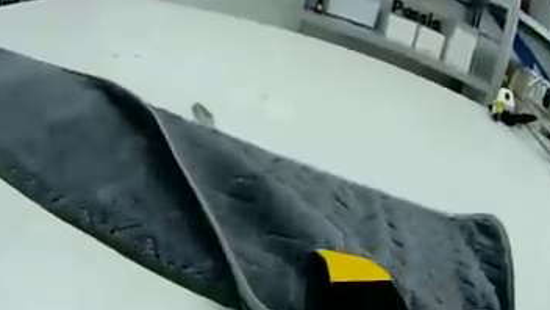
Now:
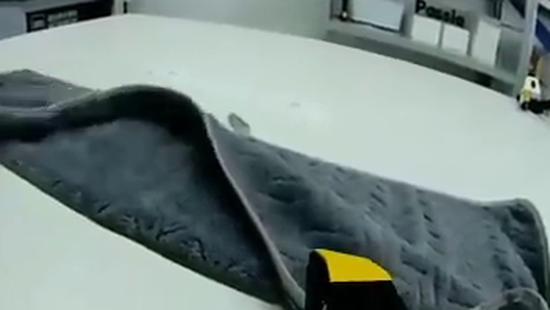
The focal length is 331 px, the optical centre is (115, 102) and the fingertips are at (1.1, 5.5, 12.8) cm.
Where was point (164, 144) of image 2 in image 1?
[123, 134]
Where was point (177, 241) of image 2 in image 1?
[131, 238]
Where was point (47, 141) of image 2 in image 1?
[5, 125]
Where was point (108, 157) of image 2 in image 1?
[65, 146]
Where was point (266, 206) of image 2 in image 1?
[225, 205]
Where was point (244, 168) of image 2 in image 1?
[203, 164]
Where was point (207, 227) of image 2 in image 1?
[162, 225]
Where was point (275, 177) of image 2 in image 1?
[236, 175]
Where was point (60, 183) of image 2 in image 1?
[14, 170]
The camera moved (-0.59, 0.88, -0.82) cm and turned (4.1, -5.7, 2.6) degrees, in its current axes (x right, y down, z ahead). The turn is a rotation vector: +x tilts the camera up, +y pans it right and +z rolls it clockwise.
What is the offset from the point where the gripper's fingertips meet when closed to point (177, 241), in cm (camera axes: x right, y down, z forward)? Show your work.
Same point in image 1: (131, 238)
Lens distortion: too large to triangulate
Depth by eye: about 18.9 cm
Right of the camera: about 3.8 cm
Down from the camera: about 8.6 cm
From the fingertips = (right, down, depth) - fingertips = (3.8, 8.6, 18.9) - (1.1, 5.5, 12.8) = (2.7, 3.1, 6.1) cm
Between the fingers? no
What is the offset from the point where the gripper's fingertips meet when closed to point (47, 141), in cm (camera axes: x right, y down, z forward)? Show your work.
Same point in image 1: (5, 125)
Lens distortion: small
Corrected for the turn = (5, 125) rotated by (-4.1, 5.7, -2.6) degrees = (41, 152)
Shift in y = 152 - 141 = 11 px
Pixels from centre = 152 - 102 = 50 px
Depth = (focal length * move down - pixels from centre * move ahead) / shift = (331 * 0.88 - 50 * (-0.82)) / 11 = (291.28 - (-41)) / 11 = 332.28 / 11 = 30.2 cm
Right of the camera = (x - centre x) * depth / focal length = (47 - 115) * 30.2 / 331 = -6.2 cm
Down from the camera = (y - centre y) * depth / focal length = (141 - 102) * 30.2 / 331 = 3.6 cm
From the fingertips = (right, down, depth) - fingertips = (-6.2, 3.6, 30.2) - (1.1, 5.5, 12.8) = (-7.3, -1.9, 17.4) cm
Between the fingers? no
